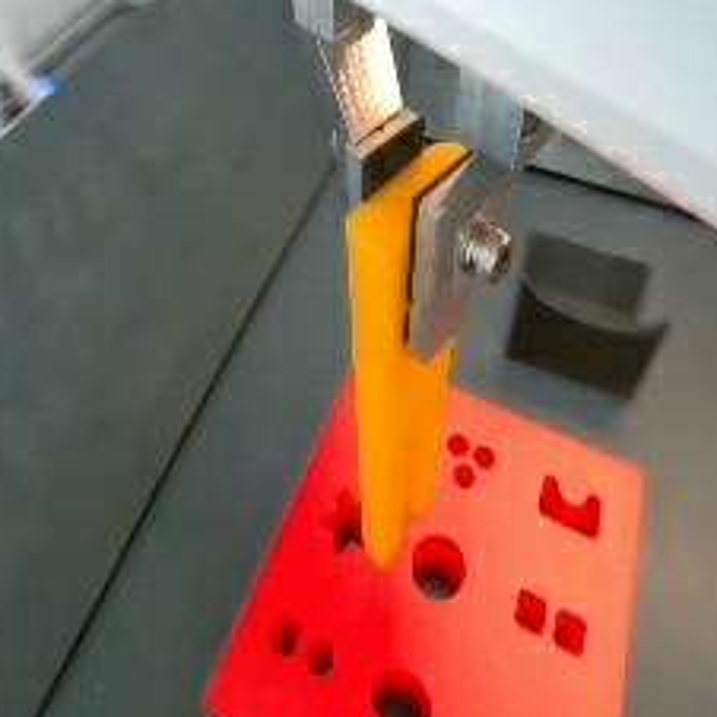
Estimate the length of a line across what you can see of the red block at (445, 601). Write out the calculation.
Physical size ≈ 24.2 cm
Opposite edges: (257, 582), (629, 620)
Size in pixels = √((629 − 257)² + (620 − 582)²) = 374 px
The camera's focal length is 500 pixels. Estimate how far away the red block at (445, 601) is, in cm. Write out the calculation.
Distance from the camera = focal length × physical size / size in pixels = 500 × 24.2 / 374 = 32.4 cm
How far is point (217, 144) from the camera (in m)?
0.49
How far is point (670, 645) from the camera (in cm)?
35.5
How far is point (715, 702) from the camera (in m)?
0.34
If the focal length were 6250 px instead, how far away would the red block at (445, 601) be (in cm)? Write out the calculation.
Distance from the camera = focal length × physical size / size in pixels = 6250 × 24.2 / 374 = 404.4 cm
